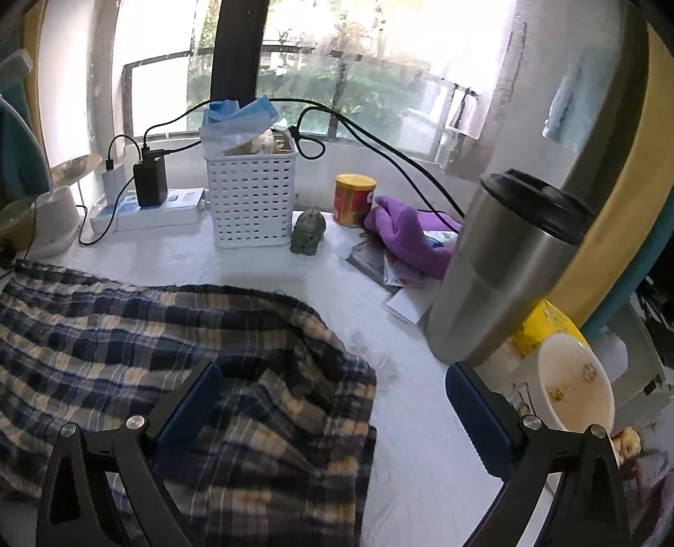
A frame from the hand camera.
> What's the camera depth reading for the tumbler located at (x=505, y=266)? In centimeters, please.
approx. 15.1 centimeters
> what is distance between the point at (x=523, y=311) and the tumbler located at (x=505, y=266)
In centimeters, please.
approx. 4.9 centimeters
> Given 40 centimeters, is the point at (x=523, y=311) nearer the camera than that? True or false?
true
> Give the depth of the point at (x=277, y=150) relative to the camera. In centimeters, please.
approx. 25.2 centimeters
